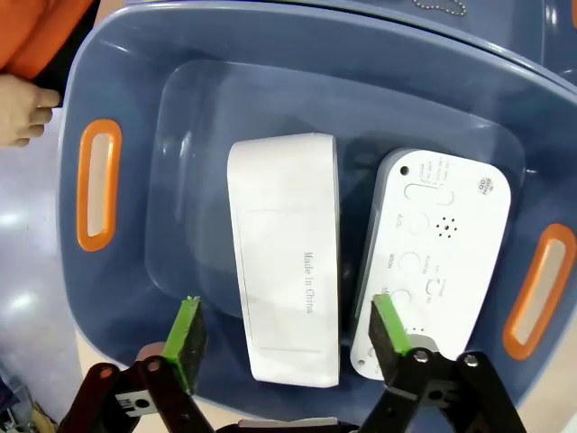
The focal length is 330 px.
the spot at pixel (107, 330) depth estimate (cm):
18.4
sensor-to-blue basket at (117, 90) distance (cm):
16.7
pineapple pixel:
pineapple not visible
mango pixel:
not in view
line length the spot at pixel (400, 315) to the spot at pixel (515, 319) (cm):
7.8
